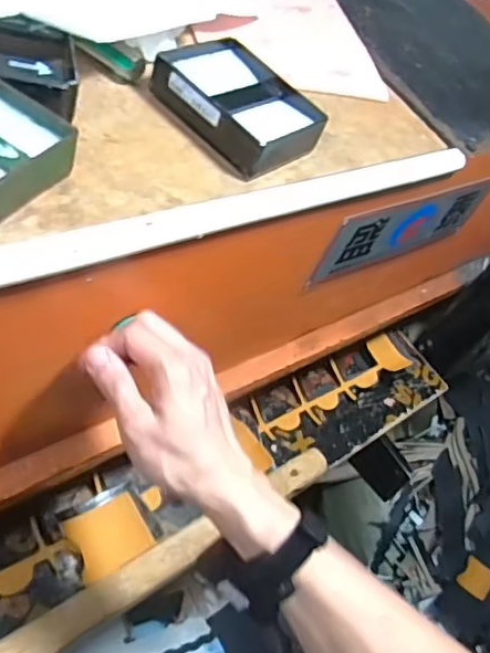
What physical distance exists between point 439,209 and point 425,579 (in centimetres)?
107.3

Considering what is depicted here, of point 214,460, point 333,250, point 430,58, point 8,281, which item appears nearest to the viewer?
point 8,281

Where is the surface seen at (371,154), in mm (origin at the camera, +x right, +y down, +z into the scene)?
(115, -155, 570)

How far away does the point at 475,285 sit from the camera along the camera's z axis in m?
0.992

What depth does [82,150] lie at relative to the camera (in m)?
0.457

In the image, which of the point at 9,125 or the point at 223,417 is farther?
the point at 223,417

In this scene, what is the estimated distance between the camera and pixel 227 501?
440 millimetres

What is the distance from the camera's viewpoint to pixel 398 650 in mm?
408

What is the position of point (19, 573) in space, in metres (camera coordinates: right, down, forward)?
(-0.207, 0.233, 0.647)

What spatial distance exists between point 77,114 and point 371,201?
255 mm

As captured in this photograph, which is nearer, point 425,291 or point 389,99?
point 389,99

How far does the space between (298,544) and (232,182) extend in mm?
263

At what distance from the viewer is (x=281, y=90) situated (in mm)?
533

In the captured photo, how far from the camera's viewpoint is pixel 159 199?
0.450 m

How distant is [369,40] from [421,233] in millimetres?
223

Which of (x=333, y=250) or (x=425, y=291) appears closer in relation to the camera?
(x=333, y=250)

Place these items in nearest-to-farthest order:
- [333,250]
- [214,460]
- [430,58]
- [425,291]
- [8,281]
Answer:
[8,281] → [214,460] → [333,250] → [430,58] → [425,291]

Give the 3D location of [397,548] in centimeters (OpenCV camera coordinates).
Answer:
(37.0, 53.1, 151.4)

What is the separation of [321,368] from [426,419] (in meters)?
0.839

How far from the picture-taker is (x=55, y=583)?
657 millimetres

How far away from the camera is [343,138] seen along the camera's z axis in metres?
0.570

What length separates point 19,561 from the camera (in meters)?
0.653
